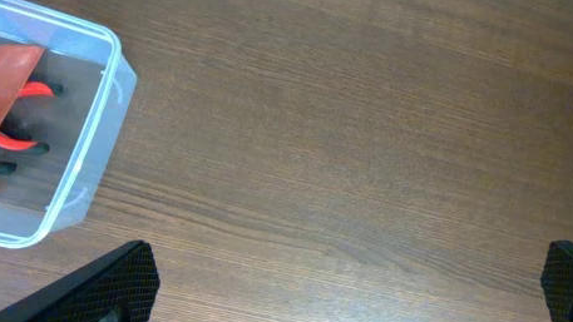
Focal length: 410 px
The pliers — how far ahead of the fingertips along the approach axis? Answer in a sentence.
Answer: To be level with the pliers, the gripper must still advance 25.2 centimeters.
How far do the fingertips need to slide left or right to match up with the pliers? Answer in a sentence.
Answer: Centering the tool tip on the pliers calls for a sideways translation of 30.3 centimeters left.
